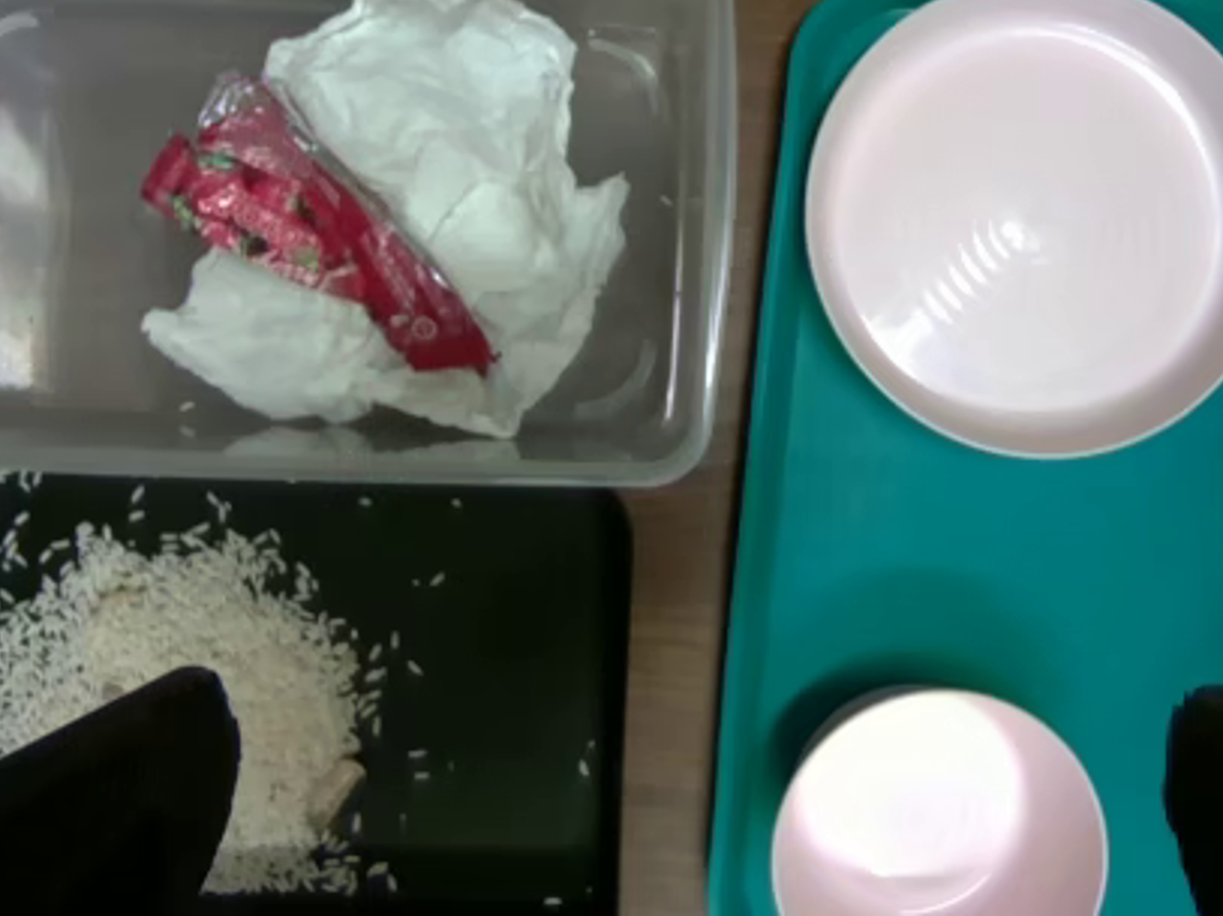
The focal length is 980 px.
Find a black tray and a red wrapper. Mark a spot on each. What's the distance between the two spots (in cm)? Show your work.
Black tray: at (500, 842), depth ≈ 38.3 cm
Red wrapper: at (253, 184), depth ≈ 34.6 cm
Offset across the image ≈ 26.4 cm
Depth offset = 38.3 − 34.6 = 3.7 cm
Total distance = √(offset across the image² + depth offset²) = √(26.4² + 3.7²) = 26.7 cm
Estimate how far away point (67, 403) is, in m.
0.377
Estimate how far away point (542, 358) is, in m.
0.361
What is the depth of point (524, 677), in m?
0.384
